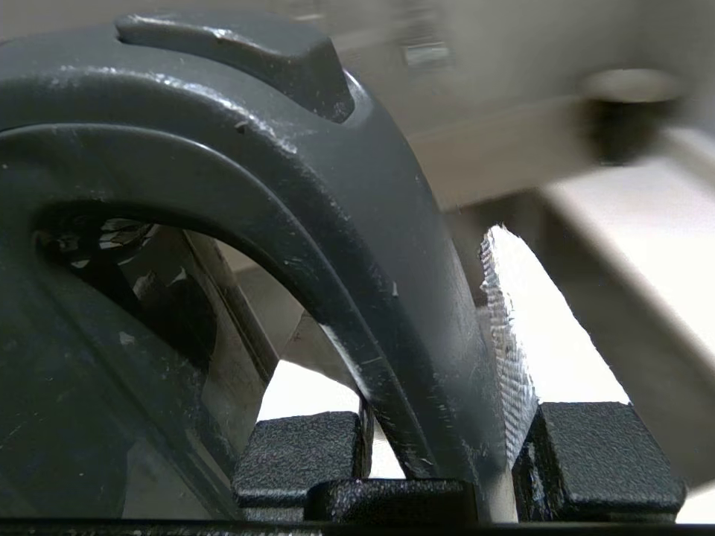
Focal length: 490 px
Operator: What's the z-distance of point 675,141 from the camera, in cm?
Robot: About 56.7 cm.
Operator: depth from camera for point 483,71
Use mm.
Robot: Around 608 mm.
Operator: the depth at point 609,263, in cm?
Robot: I'd estimate 51.8 cm.
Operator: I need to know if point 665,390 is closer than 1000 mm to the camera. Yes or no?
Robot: yes
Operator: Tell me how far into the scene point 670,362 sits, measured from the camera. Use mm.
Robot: That's 417 mm.
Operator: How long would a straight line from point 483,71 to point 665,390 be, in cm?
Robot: 42.8 cm or so.
